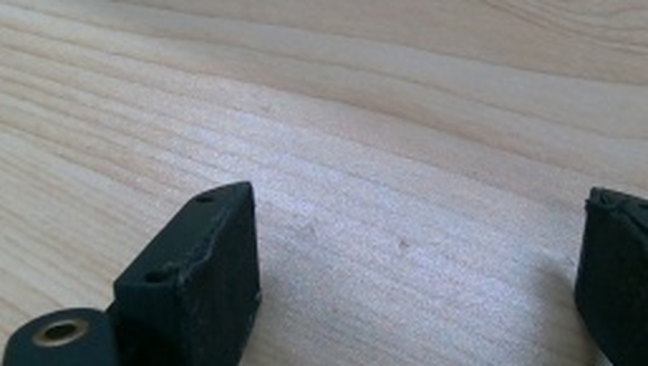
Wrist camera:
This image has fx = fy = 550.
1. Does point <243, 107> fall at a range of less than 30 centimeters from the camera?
Yes
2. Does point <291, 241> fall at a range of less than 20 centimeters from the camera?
Yes
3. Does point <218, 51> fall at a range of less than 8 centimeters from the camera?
No
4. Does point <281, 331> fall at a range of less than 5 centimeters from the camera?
No
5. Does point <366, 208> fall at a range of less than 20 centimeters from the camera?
Yes
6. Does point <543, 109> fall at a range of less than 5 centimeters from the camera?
No
